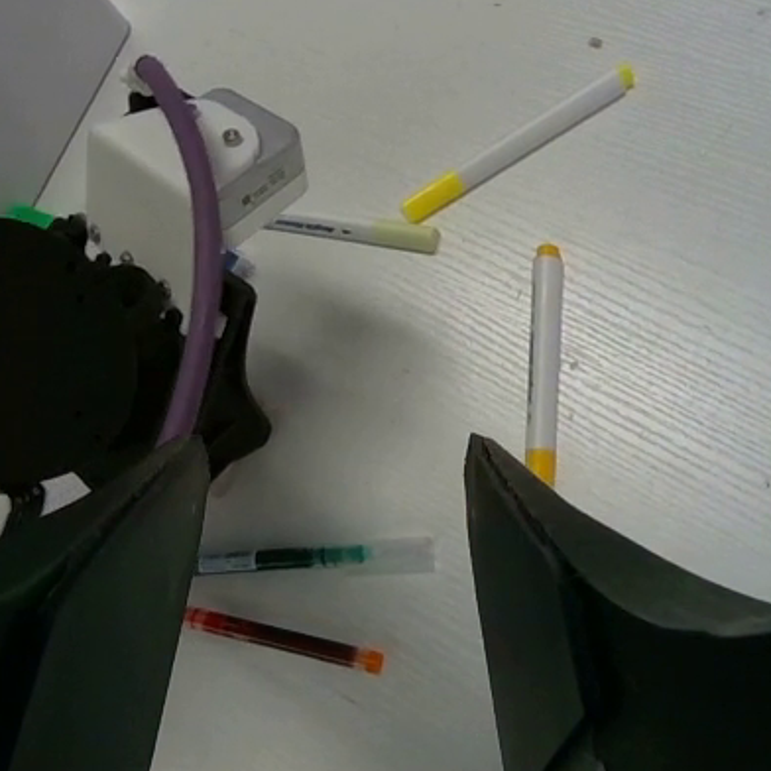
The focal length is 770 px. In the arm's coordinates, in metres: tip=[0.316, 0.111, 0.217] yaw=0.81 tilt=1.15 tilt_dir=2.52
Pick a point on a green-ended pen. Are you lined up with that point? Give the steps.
Green-ended pen: at (392, 557)
Where the gripper would land if lowered vertically: (492, 513)
Offset right in the image ≈ -0.045 m
Offset up in the image ≈ -0.019 m
Image right, in the arm's axes = (cos(yaw), sin(yaw)) = (cos(0.81), sin(0.81)) = (0.689, 0.724)
Image up, in the arm's axes = (-sin(yaw), cos(yaw)) = (-0.724, 0.689)
Move = offset right × image right + offset up × image up = -0.045 × (0.689, 0.724) + (-0.019) × (-0.724, 0.689) = (-0.017, -0.046) m
Goal = tip + move = (0.316, 0.111) + (-0.017, -0.046) = (0.299, 0.065) m
Distance to move = √((-0.017)² + (-0.046)²) = 0.049 m
Lined up (within 0.02 m)? 0.049 ≥ 0.02, so no
